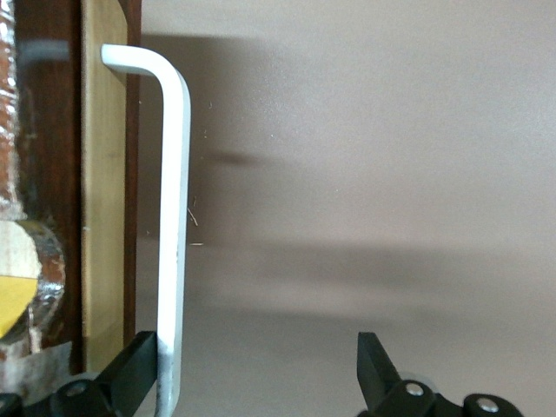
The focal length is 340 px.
1. Which is closer to the manipulator's fingertips, the white U-shaped handle at x=132, y=60 or the yellow block at x=18, y=291?
The yellow block
